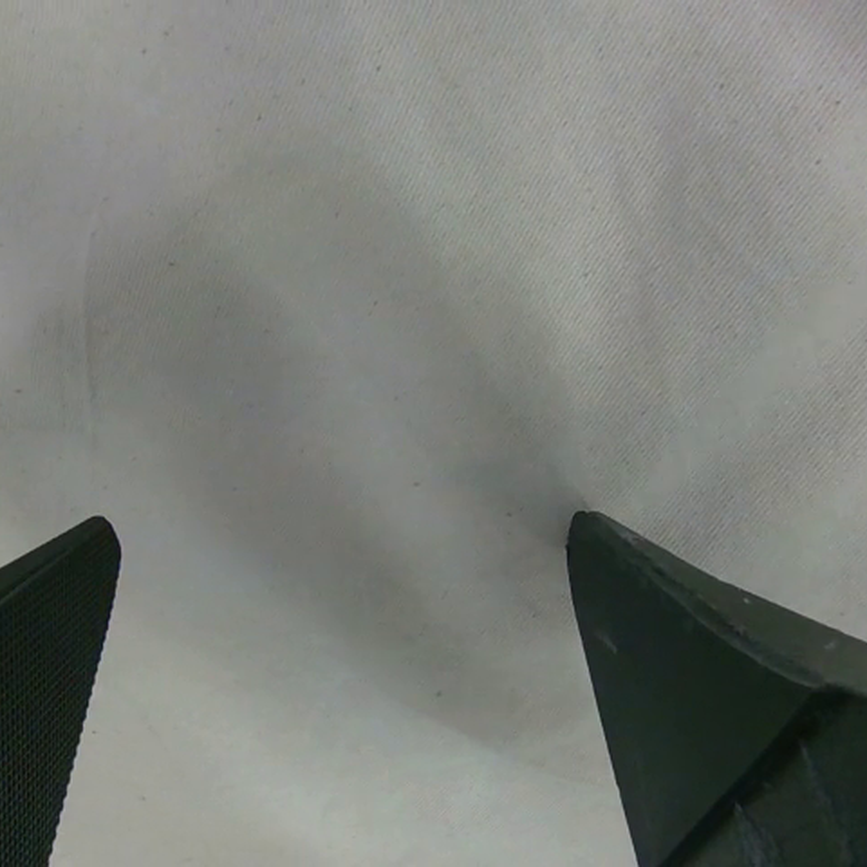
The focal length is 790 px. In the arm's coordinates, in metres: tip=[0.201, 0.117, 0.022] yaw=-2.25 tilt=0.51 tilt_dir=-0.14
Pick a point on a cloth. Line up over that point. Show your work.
Cloth: pixel (349, 280)
Going straight down, the gripper lands at: (354, 494)
Offset right in the picture ≈ -0.001 m
Offset up in the picture ≈ 0.044 m
Picture right, in the arm's axes = (cos(yaw), sin(yaw)) = (cos(-2.25), sin(-2.25)) = (-0.628, -0.778)
Picture up, in the arm's axes = (-sin(yaw), cos(yaw)) = (0.778, -0.628)
Move = offset right × picture right + offset up × picture up = -0.001 × (-0.628, -0.778) + 0.044 × (0.778, -0.628) = (0.035, -0.027) m
Target = tip + move = (0.201, 0.117) + (0.035, -0.027) = (0.236, 0.090) m
Distance to move = √(0.035² + (-0.027)²) = 0.044 m
Already lined up (within 0.02 m)? 0.044 ≥ 0.02, so no
